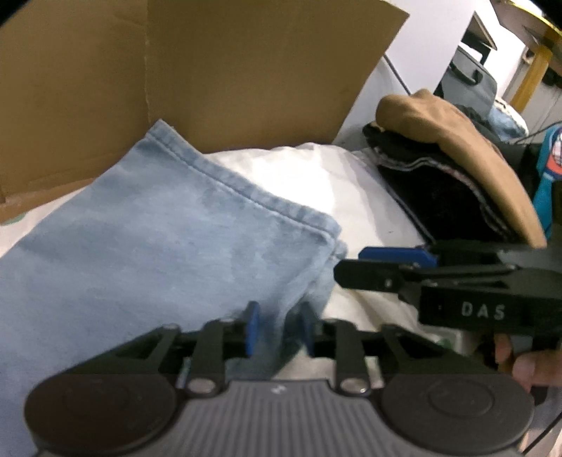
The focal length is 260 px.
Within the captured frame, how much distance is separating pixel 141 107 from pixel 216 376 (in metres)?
0.22

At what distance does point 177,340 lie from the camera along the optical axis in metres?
0.08

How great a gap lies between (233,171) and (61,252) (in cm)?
15.2

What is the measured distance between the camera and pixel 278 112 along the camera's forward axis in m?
0.23

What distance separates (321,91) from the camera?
0.712 feet

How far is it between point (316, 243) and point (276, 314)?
0.198 ft

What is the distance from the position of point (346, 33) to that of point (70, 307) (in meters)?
0.28

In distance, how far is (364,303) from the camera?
16.4 cm

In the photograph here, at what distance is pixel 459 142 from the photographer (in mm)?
161

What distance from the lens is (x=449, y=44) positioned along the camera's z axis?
0.20 m

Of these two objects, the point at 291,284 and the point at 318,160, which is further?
the point at 318,160

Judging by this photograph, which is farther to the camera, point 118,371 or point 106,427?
point 118,371

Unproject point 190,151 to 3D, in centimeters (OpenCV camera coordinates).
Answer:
(-7.7, -7.4, 20.5)

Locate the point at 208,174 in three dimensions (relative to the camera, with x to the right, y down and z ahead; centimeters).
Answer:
(-5.7, -5.0, 19.7)

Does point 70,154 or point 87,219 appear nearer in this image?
point 87,219

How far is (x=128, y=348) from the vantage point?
0.07 meters

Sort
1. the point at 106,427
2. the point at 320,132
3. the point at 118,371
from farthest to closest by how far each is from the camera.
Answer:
the point at 320,132 → the point at 118,371 → the point at 106,427

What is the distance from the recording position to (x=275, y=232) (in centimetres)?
18.0

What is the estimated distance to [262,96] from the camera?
205 millimetres

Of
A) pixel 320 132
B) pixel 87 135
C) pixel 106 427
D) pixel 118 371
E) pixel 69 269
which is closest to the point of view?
pixel 106 427

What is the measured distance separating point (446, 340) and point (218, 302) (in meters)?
0.17

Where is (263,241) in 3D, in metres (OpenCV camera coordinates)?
(-0.012, 0.002, 0.176)
